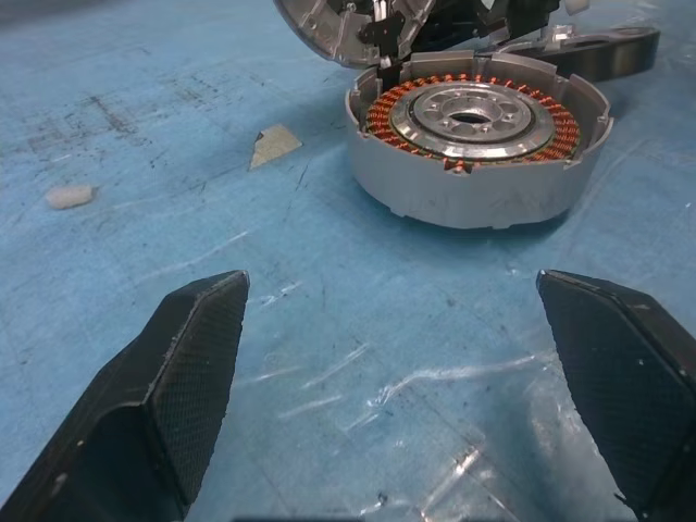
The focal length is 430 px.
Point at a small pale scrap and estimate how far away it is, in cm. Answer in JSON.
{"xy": [61, 198], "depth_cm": 17.3}
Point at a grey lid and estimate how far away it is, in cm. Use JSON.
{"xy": [324, 26], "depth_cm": 15.6}
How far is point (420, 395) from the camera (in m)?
0.112
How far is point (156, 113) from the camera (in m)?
0.222
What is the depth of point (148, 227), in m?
0.162
